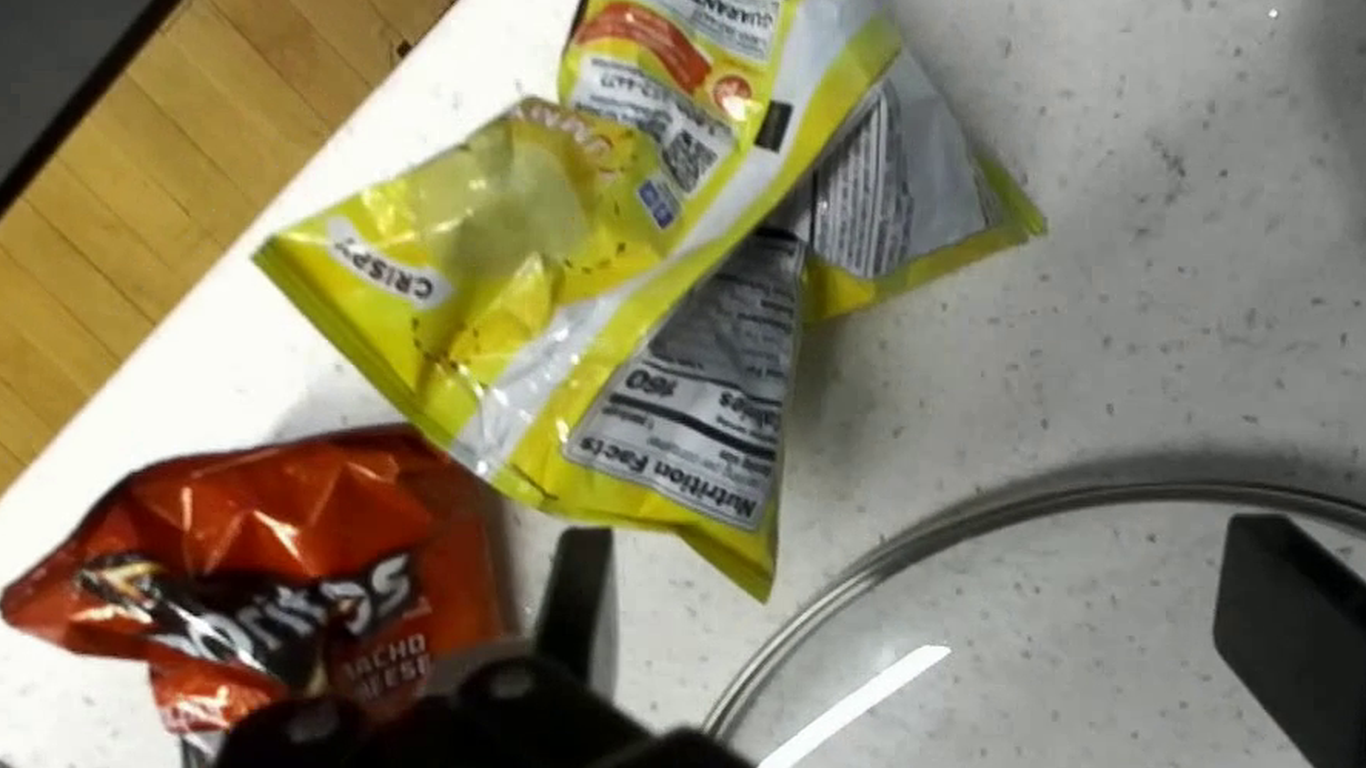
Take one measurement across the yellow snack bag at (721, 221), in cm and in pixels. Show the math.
Real span ≈ 12.4 cm
Edge pixels: (465, 467), (901, 50)
Span in the image = √((901 - 465)² + (467 - 50)²) = 603 px
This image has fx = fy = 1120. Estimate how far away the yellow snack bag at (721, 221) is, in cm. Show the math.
Distance from the camera = focal length × real span / span in the image = 1120 × 12.4 / 603 = 23.0 cm
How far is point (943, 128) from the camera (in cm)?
24.5
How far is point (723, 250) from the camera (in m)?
0.219
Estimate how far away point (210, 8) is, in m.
1.119
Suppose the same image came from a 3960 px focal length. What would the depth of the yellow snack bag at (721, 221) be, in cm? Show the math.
Distance from the camera = focal length × real span / span in the image = 3960 × 12.4 / 603 = 81.4 cm
